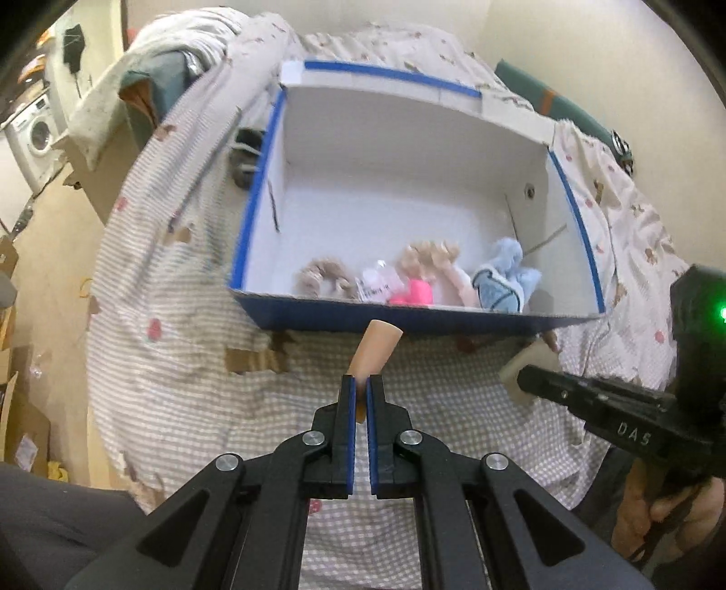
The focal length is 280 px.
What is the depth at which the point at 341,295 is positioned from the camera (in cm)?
27.0

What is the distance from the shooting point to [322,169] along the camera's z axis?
1.068 feet

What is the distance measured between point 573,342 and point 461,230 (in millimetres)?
214

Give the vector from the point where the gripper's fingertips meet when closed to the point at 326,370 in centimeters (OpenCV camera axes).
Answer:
(-3.0, 2.0, 11.5)

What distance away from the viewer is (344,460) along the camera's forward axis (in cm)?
7.1

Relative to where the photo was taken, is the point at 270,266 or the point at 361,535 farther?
the point at 270,266

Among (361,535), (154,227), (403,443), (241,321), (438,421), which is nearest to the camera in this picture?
(403,443)

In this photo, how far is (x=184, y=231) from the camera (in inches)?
11.37

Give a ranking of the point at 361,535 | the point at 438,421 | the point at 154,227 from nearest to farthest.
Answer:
the point at 361,535
the point at 438,421
the point at 154,227

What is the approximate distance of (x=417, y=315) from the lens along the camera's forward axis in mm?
189

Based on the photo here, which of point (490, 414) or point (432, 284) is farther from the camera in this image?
point (432, 284)

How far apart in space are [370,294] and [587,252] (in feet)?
0.808

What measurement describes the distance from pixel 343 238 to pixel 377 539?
0.968 ft

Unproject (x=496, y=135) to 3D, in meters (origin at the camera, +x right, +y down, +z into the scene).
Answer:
(0.164, -0.208, 0.260)

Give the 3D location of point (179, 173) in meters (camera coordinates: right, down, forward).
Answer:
(-0.264, -0.199, 0.311)

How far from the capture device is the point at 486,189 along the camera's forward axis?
0.359m

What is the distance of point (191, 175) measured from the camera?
0.317m

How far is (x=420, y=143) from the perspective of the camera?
288mm

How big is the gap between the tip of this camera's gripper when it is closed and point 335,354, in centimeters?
12.5

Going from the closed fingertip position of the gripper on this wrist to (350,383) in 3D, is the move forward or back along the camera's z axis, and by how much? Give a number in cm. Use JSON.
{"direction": "back", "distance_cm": 1.9}

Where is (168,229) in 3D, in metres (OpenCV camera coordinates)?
(-0.243, -0.100, 0.284)

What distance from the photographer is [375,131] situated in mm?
273

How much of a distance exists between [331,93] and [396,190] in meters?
0.152

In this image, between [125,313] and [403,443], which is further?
[125,313]

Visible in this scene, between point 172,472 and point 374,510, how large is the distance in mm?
163

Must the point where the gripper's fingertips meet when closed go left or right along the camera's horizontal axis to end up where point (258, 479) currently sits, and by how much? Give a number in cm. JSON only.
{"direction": "left", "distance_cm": 2.7}

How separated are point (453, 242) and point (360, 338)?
0.558 feet
